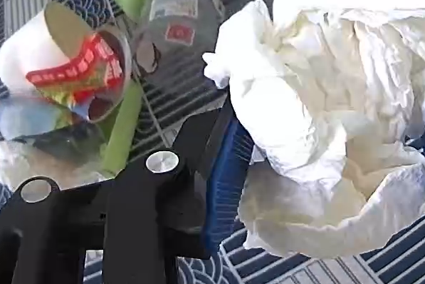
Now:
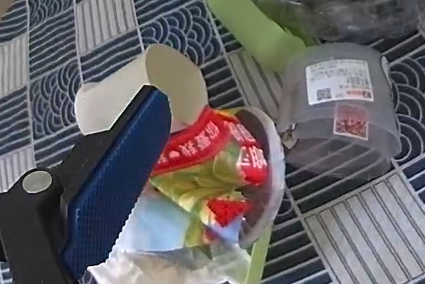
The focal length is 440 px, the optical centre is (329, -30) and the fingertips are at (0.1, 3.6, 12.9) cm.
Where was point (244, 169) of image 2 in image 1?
[109, 80]
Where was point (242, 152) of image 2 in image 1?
[107, 67]
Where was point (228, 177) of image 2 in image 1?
[96, 85]
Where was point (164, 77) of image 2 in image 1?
[58, 24]
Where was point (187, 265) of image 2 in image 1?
[71, 164]
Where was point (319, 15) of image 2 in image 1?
out of view
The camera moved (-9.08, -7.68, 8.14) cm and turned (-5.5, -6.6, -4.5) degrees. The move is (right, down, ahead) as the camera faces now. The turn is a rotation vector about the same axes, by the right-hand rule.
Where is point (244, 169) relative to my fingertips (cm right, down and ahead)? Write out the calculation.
Match in image 1: (109, 80)
Lens distortion: large, but it has little effect on this depth
Corrected for the turn = (109, 80) rotated by (5.5, 6.6, 4.5) degrees = (166, 17)
Shift in y = 17 - 169 = -152 px
Pixels from centre = 17 - (-30) = 47 px
Depth = (focal length × move down - pixels from centre × move ahead) / shift = (440 × (-7.68) - 47 × 8.14) / (-152) = (-3379.2 - 382.58) / (-152) = -3761.78 / (-152) = 24.7 cm
Right of the camera ≈ -5.2 cm
Down from the camera ≈ 12.2 cm
Offset = (right, down, depth) - fingertips = (-5.2, 12.2, 24.7) - (0.1, 3.6, 12.9) = (-5.3, 8.6, 11.8) cm
Is that point where the fingertips would close? no
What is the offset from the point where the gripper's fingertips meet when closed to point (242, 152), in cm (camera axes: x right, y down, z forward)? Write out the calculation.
Match in image 1: (107, 67)
Lens distortion: large, but it has little effect on this depth
Corrected for the turn = (107, 67) rotated by (5.5, 6.6, 4.5) degrees = (165, 5)
Shift in y = 5 - 152 = -147 px
Pixels from centre = 5 - (-30) = 35 px
Depth = (focal length × move down - pixels from centre × move ahead) / shift = (440 × (-7.68) - 35 × 8.14) / (-147) = (-3379.2 - 284.9) / (-147) = -3664.1 / (-147) = 24.9 cm
Right of the camera ≈ -5.3 cm
Down from the camera ≈ 11.1 cm
Offset = (right, down, depth) - fingertips = (-5.3, 11.1, 24.9) - (0.1, 3.6, 12.9) = (-5.4, 7.5, 12.0) cm
Is that point where the fingertips would close? no
